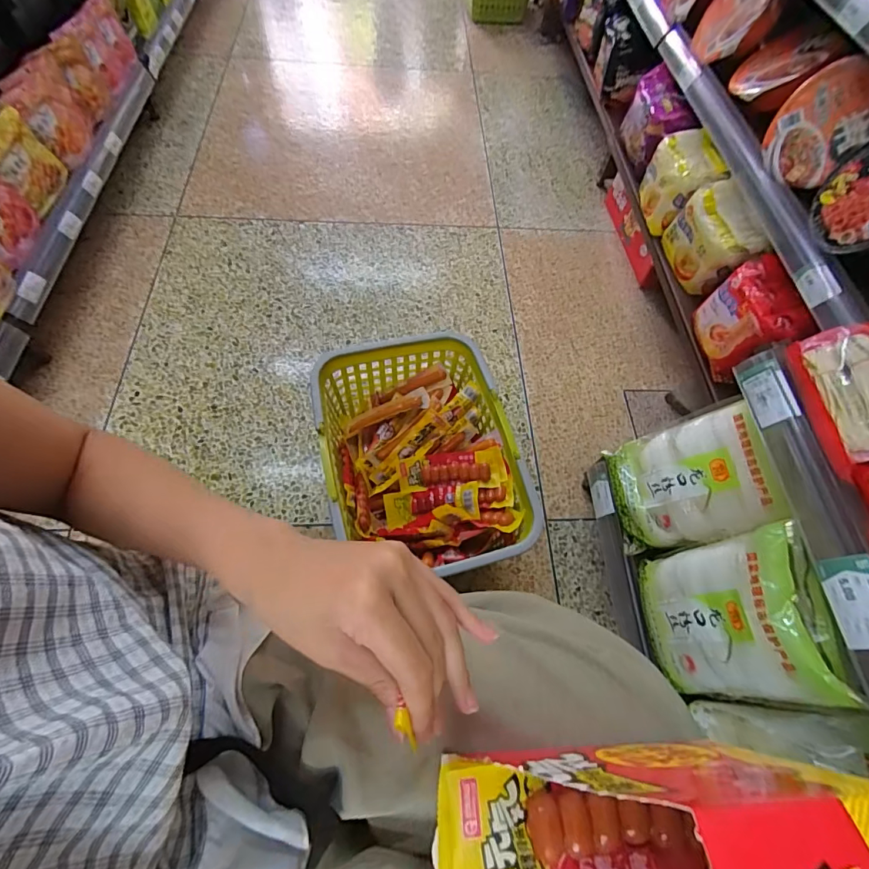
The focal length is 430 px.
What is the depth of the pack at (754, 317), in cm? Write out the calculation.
Edge pixels: (698, 345), (796, 288)
True size ≈ 20.7 cm
Size in pixels = √((796 − 698)² + (345 − 288)²) = 113 px
Depth = focal length × true size / size in pixels = 430 × 20.7 / 113 = 78.8 cm
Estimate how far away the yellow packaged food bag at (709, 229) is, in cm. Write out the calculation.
Edge pixels: (670, 266), (752, 206)
True size ≈ 20.8 cm
Size in pixels = √((752 − 670)² + (266 − 206)²) = 102 px
Depth = focal length × true size / size in pixels = 430 × 20.8 / 102 = 87.7 cm
